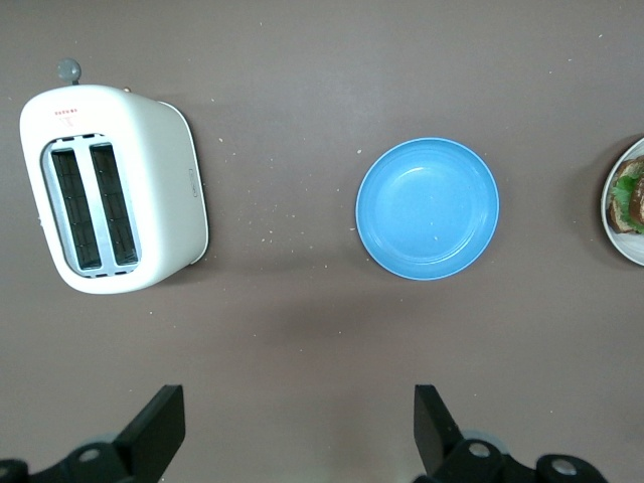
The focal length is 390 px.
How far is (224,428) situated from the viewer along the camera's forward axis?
643mm

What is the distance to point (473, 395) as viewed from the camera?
0.621m

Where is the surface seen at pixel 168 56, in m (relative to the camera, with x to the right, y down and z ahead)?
(-0.215, -0.259, 0.531)

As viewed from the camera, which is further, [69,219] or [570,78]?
[570,78]

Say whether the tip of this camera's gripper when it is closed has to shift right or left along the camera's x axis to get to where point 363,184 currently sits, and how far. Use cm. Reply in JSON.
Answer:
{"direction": "right", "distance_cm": 6.3}

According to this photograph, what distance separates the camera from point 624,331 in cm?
59.3

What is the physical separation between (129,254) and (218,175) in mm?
174

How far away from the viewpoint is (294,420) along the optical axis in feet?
2.090

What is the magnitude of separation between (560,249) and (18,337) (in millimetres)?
852

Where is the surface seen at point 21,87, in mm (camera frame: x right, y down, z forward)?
(-426, -223, 543)

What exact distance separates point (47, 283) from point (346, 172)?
0.491 meters

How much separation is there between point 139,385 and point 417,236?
0.503 meters

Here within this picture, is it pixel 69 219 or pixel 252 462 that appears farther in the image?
pixel 252 462

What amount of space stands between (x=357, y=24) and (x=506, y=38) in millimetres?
200

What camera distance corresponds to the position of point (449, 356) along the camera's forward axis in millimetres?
608

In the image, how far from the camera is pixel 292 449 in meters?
0.648

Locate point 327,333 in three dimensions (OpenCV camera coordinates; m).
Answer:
(0.003, 0.136, 0.606)

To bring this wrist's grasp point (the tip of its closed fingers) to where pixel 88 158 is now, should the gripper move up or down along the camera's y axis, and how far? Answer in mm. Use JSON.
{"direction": "up", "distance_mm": 153}

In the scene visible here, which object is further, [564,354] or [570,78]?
[564,354]

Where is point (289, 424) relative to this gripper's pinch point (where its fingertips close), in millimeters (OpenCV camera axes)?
(-49, 231, 475)

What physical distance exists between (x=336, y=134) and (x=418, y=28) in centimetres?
17.4

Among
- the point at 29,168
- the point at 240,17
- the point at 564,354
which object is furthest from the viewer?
the point at 564,354

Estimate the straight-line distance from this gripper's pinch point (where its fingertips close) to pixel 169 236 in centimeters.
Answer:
32.9

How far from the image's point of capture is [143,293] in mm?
600

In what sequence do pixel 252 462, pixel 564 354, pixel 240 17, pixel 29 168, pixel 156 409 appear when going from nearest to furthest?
pixel 156 409
pixel 29 168
pixel 240 17
pixel 564 354
pixel 252 462

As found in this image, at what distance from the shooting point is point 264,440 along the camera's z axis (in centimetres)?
64.6

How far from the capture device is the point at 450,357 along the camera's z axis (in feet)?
1.997
